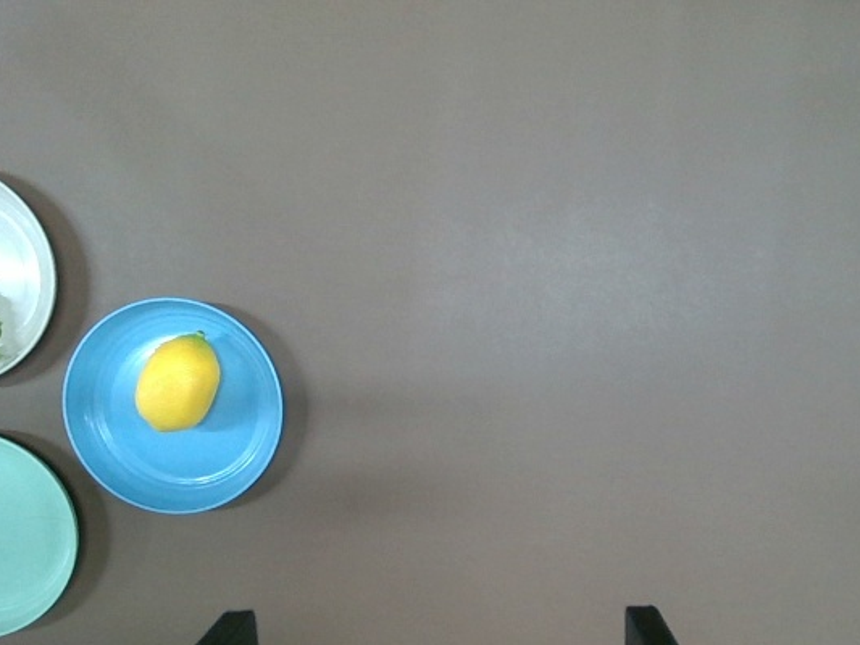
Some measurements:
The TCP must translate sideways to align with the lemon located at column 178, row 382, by 25 cm left.
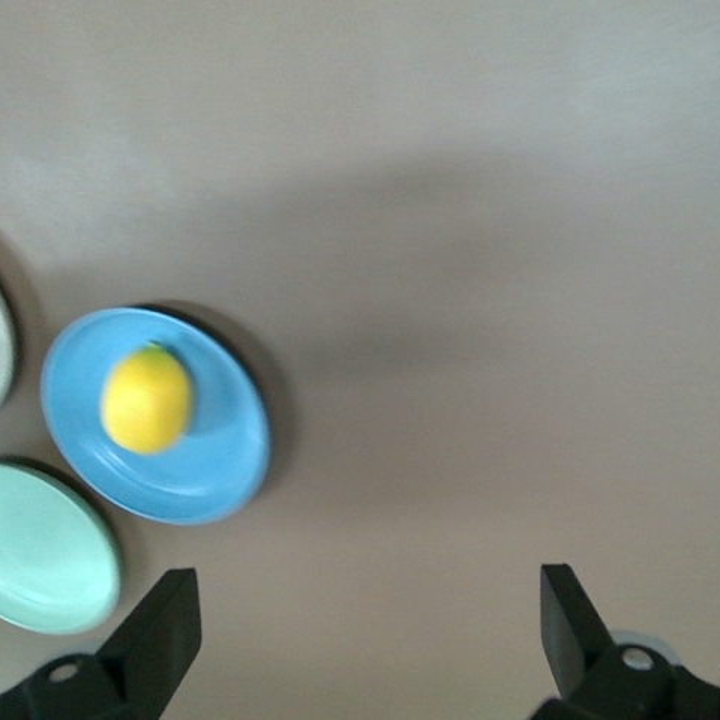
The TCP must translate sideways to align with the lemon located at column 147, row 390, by 19 cm left.
